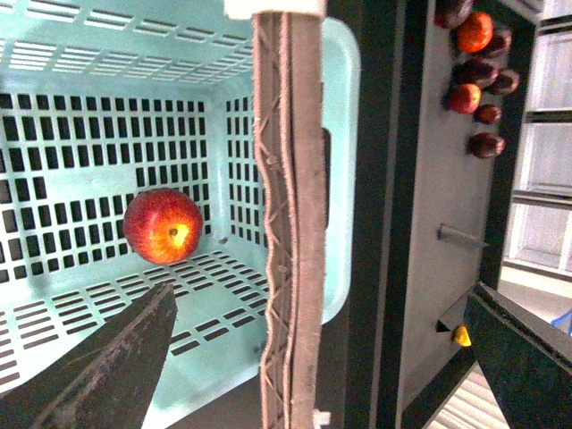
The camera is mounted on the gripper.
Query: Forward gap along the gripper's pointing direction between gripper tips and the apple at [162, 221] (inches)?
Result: About 9.6 inches.
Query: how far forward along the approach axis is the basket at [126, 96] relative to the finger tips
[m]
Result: About 0.305 metres.
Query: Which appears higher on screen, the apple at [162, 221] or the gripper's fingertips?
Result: The apple at [162, 221].
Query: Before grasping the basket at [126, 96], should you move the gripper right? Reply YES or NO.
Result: NO.
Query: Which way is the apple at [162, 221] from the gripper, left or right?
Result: Left.
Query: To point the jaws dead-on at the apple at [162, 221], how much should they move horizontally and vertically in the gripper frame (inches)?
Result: Left 5.4 inches, down 4.7 inches.
